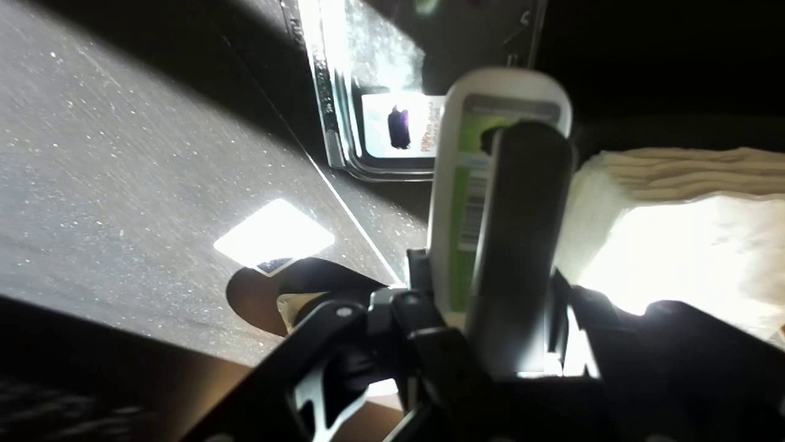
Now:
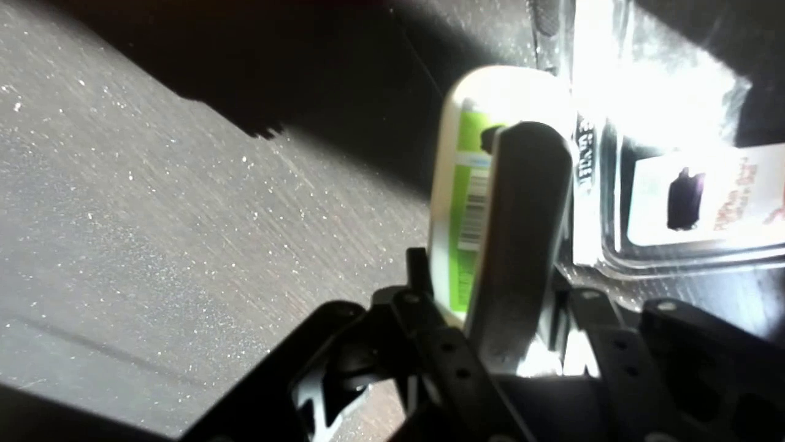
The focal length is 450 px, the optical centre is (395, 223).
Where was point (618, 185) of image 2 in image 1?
[352, 112]
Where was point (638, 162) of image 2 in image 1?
[363, 96]
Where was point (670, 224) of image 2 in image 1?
[392, 144]
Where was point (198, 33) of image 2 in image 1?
out of view
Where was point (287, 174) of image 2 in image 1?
[95, 72]
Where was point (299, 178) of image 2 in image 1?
[106, 77]
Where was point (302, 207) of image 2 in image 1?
[111, 101]
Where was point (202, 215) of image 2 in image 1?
[19, 98]
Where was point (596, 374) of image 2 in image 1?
on the gripper
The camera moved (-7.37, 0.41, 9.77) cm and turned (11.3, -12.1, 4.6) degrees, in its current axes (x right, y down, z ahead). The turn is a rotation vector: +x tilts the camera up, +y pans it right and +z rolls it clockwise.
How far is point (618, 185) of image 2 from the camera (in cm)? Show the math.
In image 1: (352, 112)
Lens distortion: small
Without the rotation = (352, 112) rotated by (-11.3, 12.1, -4.6) degrees = (442, 203)
Parallax in x = 442 - 618 = -176 px
Pixels from centre = 442 - 395 = 47 px
Depth = (focal length * move right - pixels from centre * move ahead) / parallax = (450 * (-7.37) - 47 * 9.77) / (-176) = (-3316.5 - 459.19) / (-176) = -3775.69 / (-176) = 21.5 cm
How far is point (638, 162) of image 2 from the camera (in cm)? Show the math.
In image 1: (363, 96)
Lens distortion: small
Without the rotation = (363, 96) rotated by (-11.3, 12.1, -4.6) degrees = (452, 187)
Parallax in x = 452 - 638 = -186 px
Pixels from centre = 452 - 395 = 57 px
Depth = (focal length * move right - pixels from centre * move ahead) / parallax = (450 * (-7.37) - 57 * 9.77) / (-186) = (-3316.5 - 556.89) / (-186) = -3873.39 / (-186) = 20.8 cm
